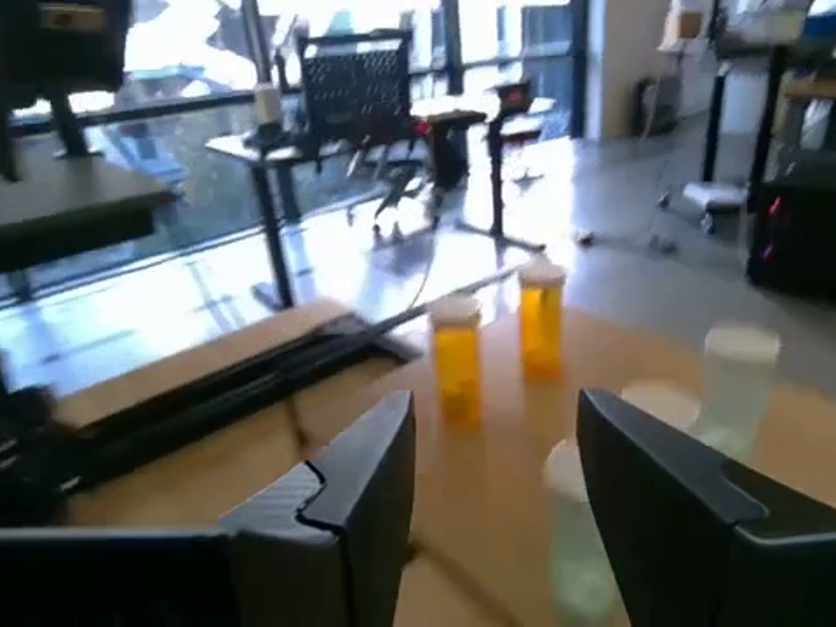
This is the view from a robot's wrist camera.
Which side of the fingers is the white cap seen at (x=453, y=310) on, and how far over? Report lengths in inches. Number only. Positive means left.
0.4
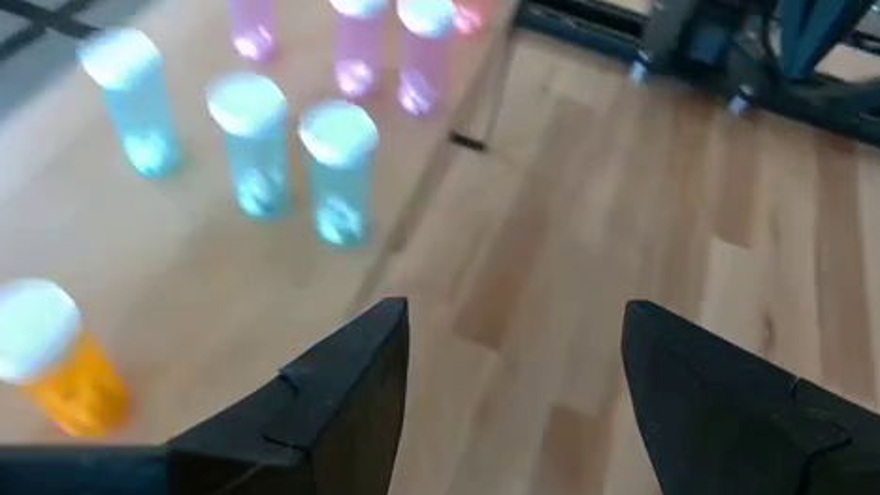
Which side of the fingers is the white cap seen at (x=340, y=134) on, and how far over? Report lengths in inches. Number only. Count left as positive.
2.4
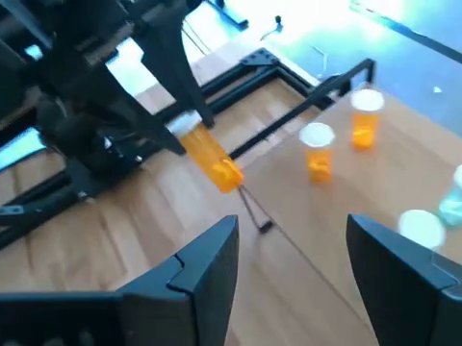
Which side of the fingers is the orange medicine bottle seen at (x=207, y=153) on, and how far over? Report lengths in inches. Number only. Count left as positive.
2.2
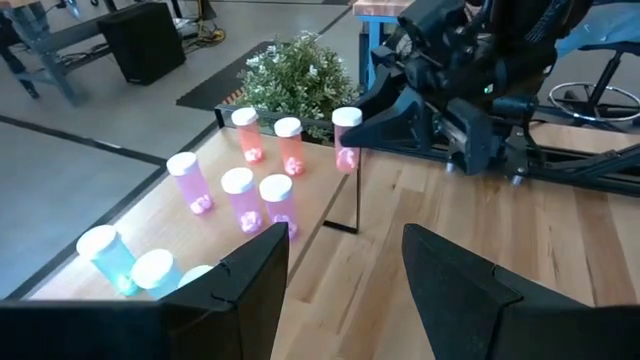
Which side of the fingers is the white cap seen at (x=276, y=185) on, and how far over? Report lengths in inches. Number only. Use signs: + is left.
1.9
